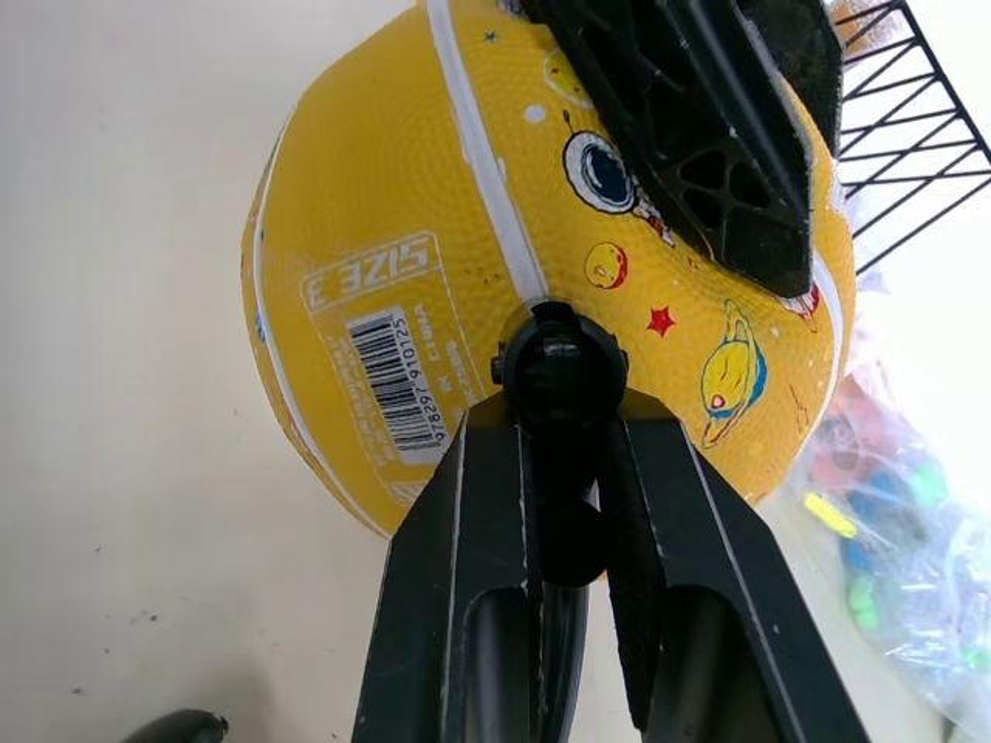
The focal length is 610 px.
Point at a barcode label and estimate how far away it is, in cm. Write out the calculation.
Pixel: (383, 344)
Opposite edges: (374, 316), (427, 463)
Size in pixels = √((427 - 374)² + (463 - 316)²) = 156 px
True size ≈ 2.8 cm
Depth = focal length · true size / size in pixels = 610 · 2.8 / 156 = 10.9 cm
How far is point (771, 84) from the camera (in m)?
0.093
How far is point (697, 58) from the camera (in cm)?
9.0
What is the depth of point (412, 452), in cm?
11.2
